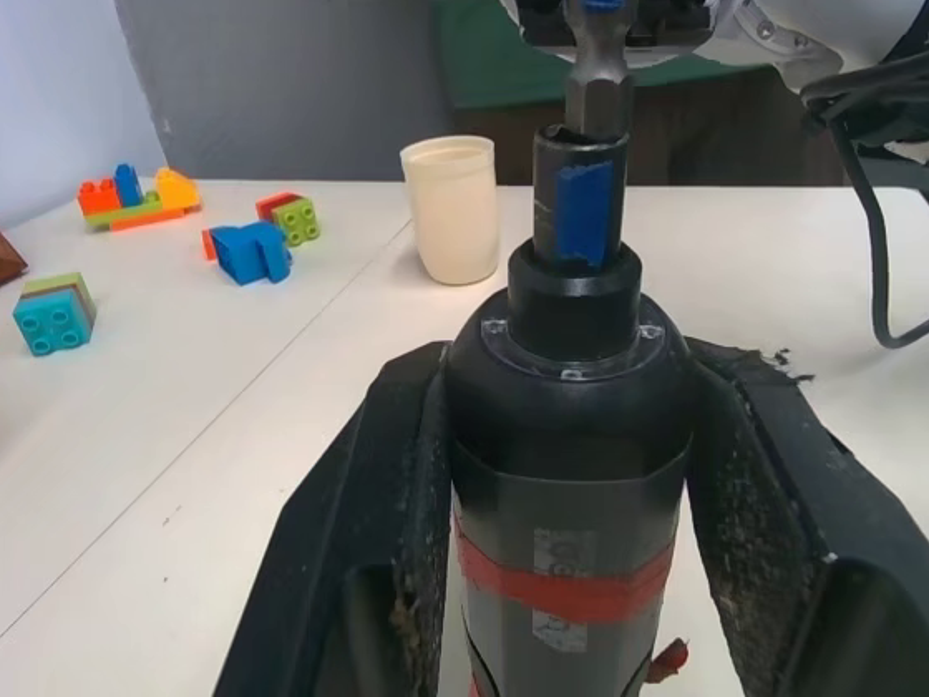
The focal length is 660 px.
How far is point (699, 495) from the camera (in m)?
0.08
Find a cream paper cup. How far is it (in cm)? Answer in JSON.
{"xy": [452, 211], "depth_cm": 47.7}
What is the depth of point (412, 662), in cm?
6.4
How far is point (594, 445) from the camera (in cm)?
7.3
